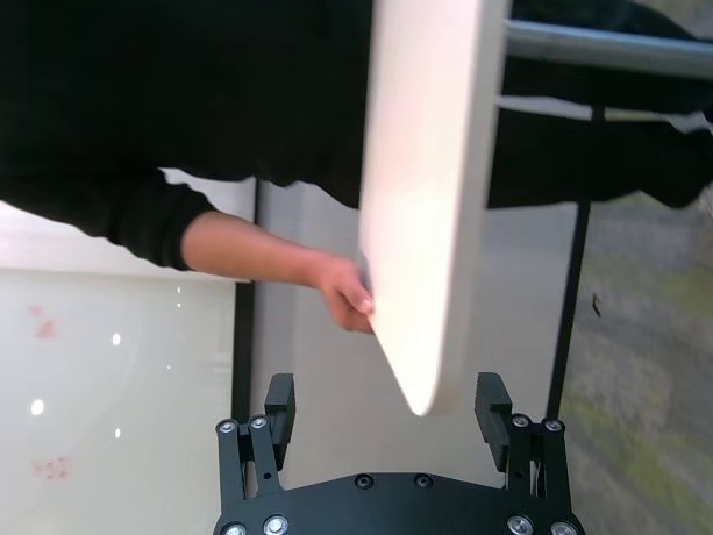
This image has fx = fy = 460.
Which is the closer of the two, the spot at 49,429 or the spot at 496,521?

I'd say the spot at 496,521.

Which is the closer of the two, the spot at 698,342 or the spot at 400,411?

I'd say the spot at 698,342.

Which is the closer of the two, the spot at 657,523 or the spot at 336,123?

I'd say the spot at 336,123.

camera to the spot at 204,69 distance pls

About 57.2 centimetres from the camera.

How far is the spot at 336,123 to the spot at 496,521?

It's about 62.7 centimetres.

